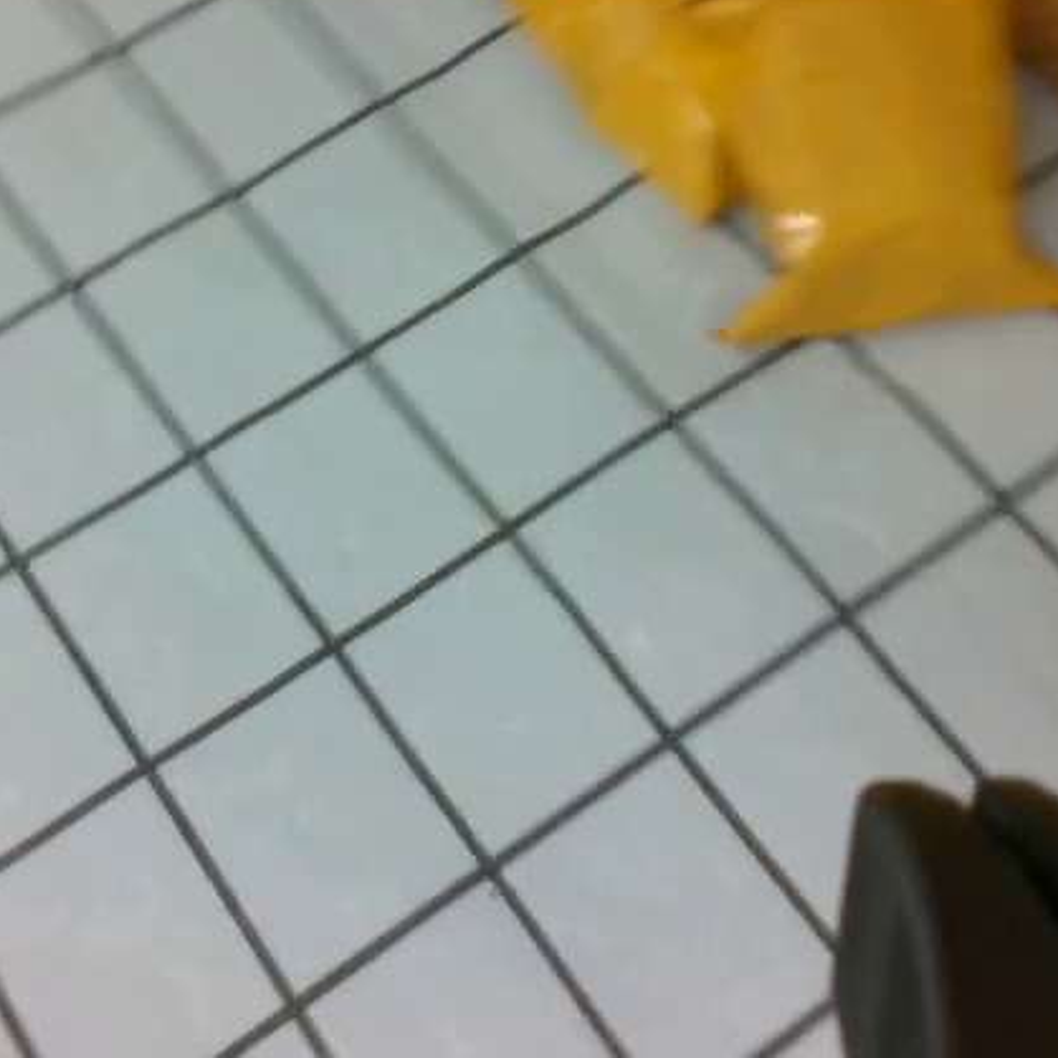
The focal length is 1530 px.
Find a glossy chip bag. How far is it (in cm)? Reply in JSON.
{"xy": [869, 110], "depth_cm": 28.3}
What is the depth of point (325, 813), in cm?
26.9
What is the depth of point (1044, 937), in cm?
9.1
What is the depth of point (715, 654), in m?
0.279
